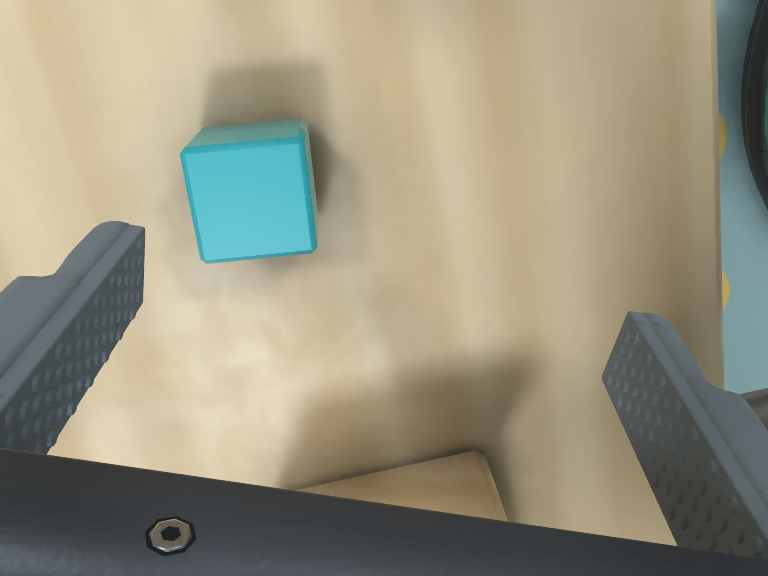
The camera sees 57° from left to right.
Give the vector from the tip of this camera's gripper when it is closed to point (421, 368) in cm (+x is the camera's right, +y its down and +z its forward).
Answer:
(1.6, 3.1, 14.1)

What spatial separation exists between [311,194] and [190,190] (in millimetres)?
39

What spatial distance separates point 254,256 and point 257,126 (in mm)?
48

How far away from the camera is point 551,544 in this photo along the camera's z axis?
7.7 centimetres

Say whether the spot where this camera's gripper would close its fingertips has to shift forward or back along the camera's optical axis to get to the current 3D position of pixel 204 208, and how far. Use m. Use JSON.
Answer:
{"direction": "forward", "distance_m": 0.066}

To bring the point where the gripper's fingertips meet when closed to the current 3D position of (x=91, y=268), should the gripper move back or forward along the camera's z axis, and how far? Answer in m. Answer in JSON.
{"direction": "back", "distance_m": 0.030}

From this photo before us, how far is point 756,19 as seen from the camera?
2.380 ft

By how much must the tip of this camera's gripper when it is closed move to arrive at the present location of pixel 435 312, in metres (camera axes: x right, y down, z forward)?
(0.021, 0.006, 0.131)

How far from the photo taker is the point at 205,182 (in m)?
0.228

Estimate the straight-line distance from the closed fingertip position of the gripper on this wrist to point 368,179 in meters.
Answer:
0.117

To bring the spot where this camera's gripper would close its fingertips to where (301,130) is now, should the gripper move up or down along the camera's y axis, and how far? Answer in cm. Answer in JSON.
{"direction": "up", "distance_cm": 5.8}

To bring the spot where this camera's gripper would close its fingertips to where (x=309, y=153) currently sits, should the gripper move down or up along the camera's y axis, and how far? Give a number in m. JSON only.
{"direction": "up", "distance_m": 0.052}

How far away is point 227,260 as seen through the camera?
240 mm

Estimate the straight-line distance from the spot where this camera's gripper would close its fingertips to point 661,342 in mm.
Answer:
61

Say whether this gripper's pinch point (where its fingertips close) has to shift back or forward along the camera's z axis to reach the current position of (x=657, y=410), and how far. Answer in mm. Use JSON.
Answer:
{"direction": "back", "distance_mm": 22}

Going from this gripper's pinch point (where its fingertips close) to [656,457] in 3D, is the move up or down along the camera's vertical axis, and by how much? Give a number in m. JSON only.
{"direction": "down", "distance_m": 0.029}

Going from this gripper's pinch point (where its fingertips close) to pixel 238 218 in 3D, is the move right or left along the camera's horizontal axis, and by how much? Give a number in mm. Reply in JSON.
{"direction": "left", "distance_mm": 48}

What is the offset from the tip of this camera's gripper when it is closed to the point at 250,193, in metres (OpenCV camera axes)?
(-0.044, -0.035, 0.065)

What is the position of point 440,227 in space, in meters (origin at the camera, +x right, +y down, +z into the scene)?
(0.023, -0.024, 0.282)
